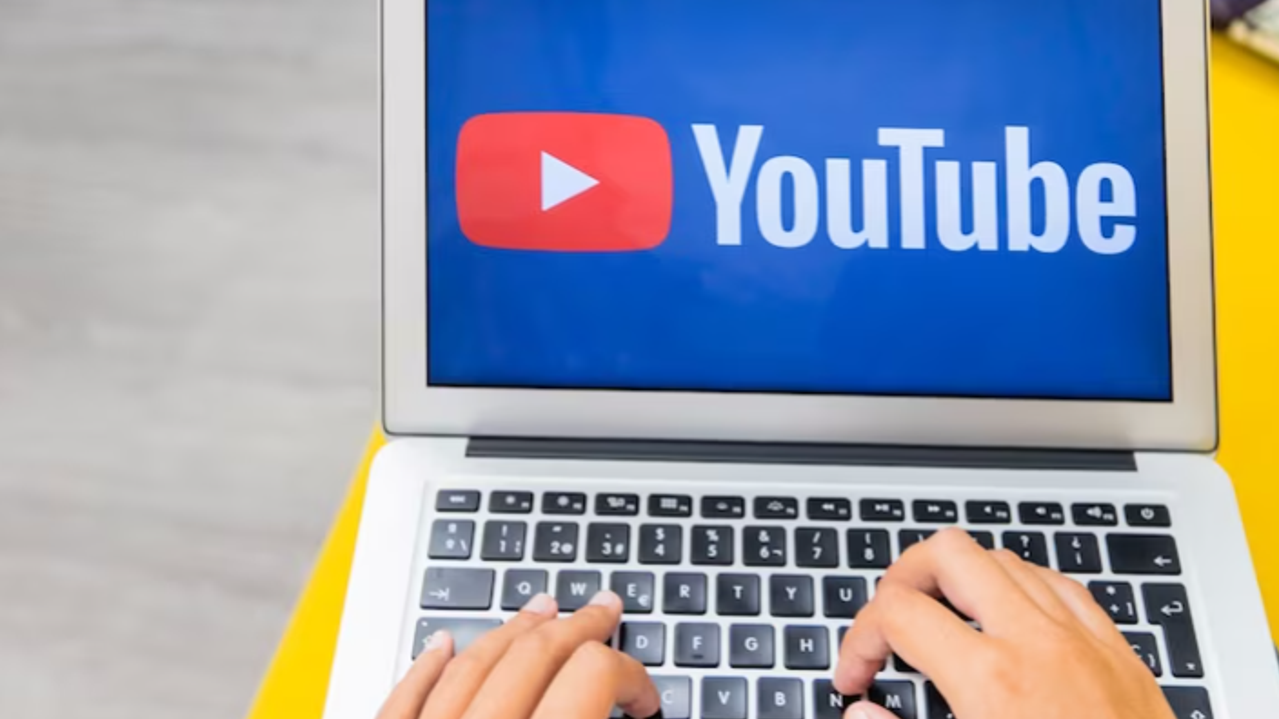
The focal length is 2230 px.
The laptop screen bezel seen at (785, 405) — depth in millimeters? Answer in a sentence. The depth at the laptop screen bezel seen at (785, 405) is 887 millimeters.
Give me the range from the camera to the laptop hinge seen at (794, 453). In millimeters, please. Answer in a sentence. The laptop hinge seen at (794, 453) lies at roughly 890 millimeters from the camera.
At what distance from the camera does the surface at (1140, 580) appear in millimeters? Answer in a sentence. The distance from the camera to the surface at (1140, 580) is 850 millimeters.
between the surface at (1245, 20) and the surface at (604, 351) which is further from camera
Answer in a sentence. Given the surface at (1245, 20) and the surface at (604, 351), the farther one from the lens is the surface at (1245, 20).
Give the depth of the laptop lid seen at (796, 187) relative to the camera. In millimeters, please. Answer in a sentence. The depth at the laptop lid seen at (796, 187) is 883 millimeters.
